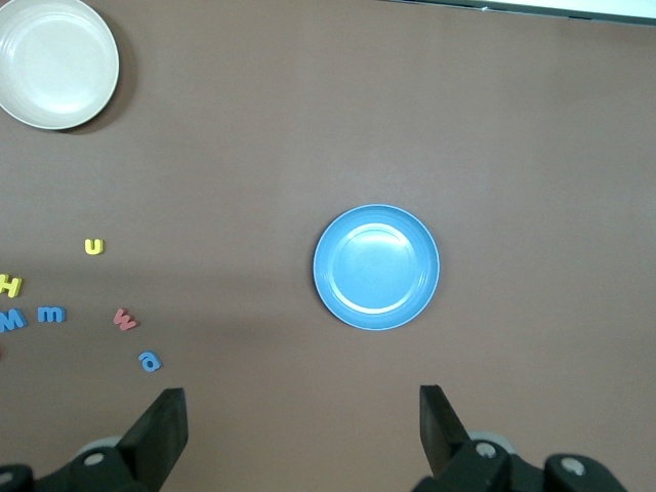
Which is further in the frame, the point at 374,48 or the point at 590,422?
the point at 590,422

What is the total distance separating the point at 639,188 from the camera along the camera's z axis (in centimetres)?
64.9

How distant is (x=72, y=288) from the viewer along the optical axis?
623 mm

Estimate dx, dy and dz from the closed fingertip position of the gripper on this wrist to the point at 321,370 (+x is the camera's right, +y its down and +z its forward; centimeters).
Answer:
(-0.4, 14.0, 48.2)

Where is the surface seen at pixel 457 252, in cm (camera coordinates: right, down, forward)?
(20.7, 0.8, 64.4)

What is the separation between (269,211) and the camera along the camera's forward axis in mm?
630

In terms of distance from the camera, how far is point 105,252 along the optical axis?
0.623 meters

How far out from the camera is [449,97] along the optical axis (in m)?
0.632

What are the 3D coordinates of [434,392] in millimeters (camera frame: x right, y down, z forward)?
(36, 51, 138)

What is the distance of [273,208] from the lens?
63.0 cm

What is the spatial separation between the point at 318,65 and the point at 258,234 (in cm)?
28.3

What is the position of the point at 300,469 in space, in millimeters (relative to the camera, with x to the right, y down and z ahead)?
(-49, 370, 655)

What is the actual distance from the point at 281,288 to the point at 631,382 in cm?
61.3

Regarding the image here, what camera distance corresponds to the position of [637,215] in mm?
651

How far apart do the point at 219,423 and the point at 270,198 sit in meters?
0.377

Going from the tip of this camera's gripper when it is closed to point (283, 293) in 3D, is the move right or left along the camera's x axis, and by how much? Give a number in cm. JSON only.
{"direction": "left", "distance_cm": 6.4}

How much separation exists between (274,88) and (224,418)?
0.537 metres

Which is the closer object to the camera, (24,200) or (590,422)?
(24,200)

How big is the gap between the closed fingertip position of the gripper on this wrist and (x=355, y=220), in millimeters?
475

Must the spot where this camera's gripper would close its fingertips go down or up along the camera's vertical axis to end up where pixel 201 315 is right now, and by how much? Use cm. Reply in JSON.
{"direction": "down", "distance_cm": 4.8}

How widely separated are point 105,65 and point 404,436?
29.78 inches

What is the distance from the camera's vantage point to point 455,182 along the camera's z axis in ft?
2.096

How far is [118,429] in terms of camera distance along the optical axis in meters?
0.639

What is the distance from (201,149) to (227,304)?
0.820ft

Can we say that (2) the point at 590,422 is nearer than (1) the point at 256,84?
No
